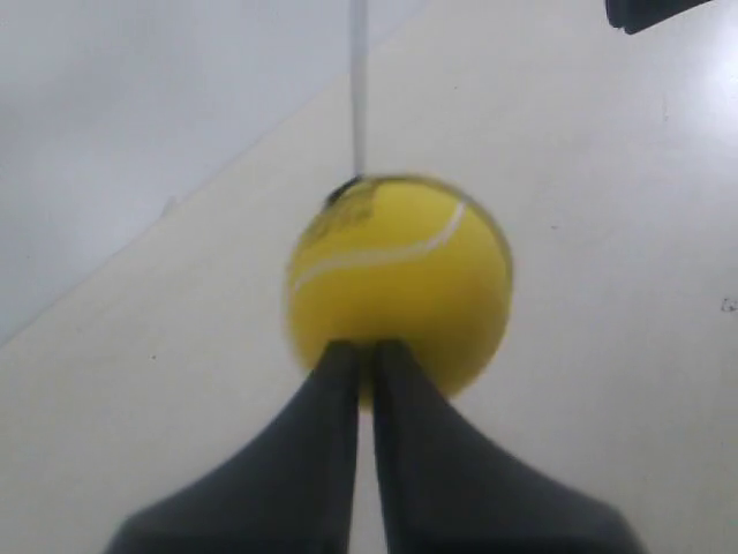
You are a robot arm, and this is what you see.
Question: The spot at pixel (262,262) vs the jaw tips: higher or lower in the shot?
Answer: Higher

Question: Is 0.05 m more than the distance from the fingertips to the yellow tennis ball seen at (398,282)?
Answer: Yes

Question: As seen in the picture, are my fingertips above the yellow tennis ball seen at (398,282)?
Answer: No

